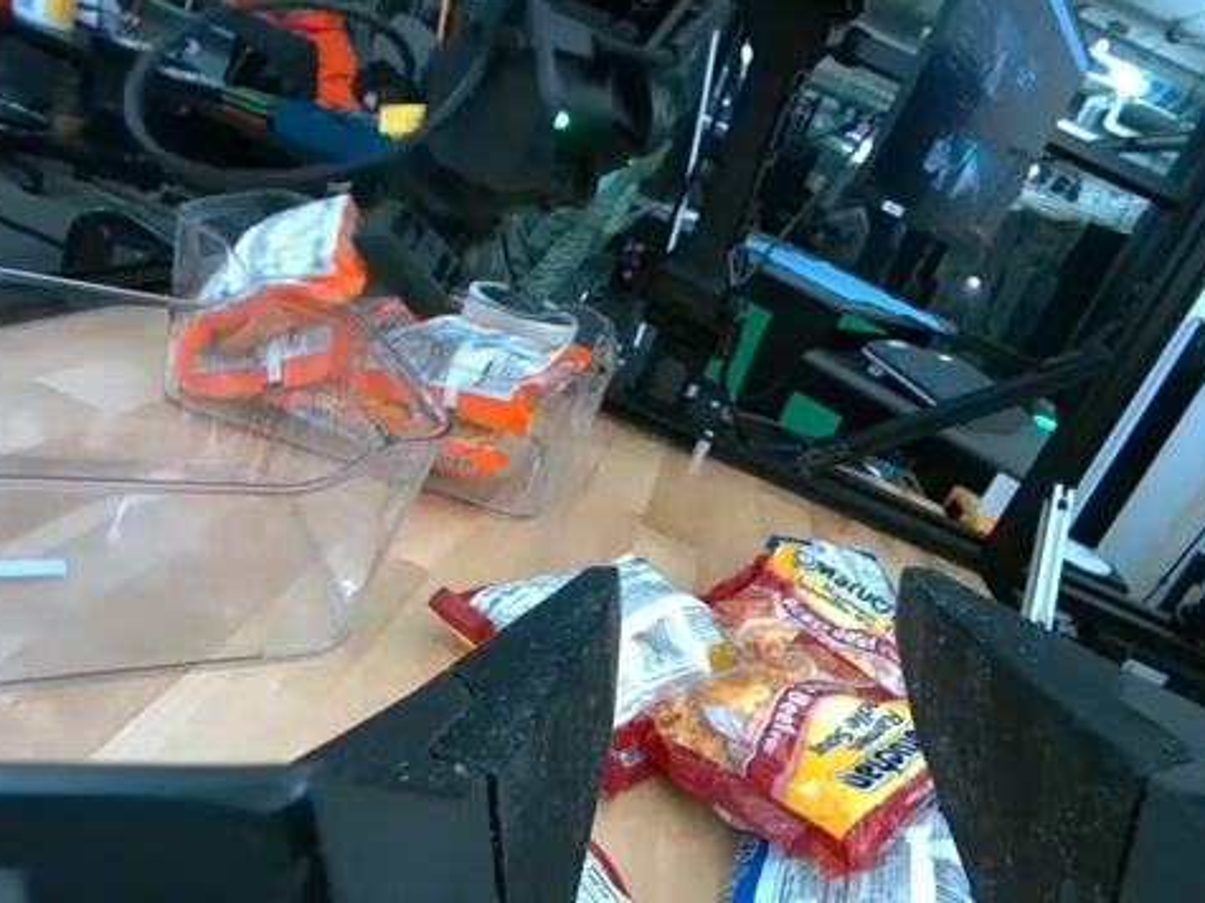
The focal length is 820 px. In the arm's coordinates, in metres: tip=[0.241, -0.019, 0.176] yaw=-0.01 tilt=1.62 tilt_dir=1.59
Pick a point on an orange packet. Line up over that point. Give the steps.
Orange packet: at (265, 310)
Going straight down, the gripper lands: below the picture
Gap right in the picture ≈ -0.221 m
Gap up in the picture ≈ 0.359 m
Picture right, in the arm's axes = (cos(yaw), sin(yaw)) = (cos(-0.01), sin(-0.01)) = (1.000, -0.010)
Picture up, in the arm's axes = (-sin(yaw), cos(yaw)) = (0.010, 1.000)
Move = gap right × picture right + gap up × picture up = -0.221 × (1.000, -0.010) + 0.359 × (0.010, 1.000) = (-0.217, 0.361) m
Target = tip + move = (0.241, -0.019) + (-0.217, 0.361) = (0.024, 0.342) m
Length of the move = √((-0.217)² + 0.361²) = 0.421 m
Lined up before moving (within 0.02 m)? 0.421 ≥ 0.02, so no
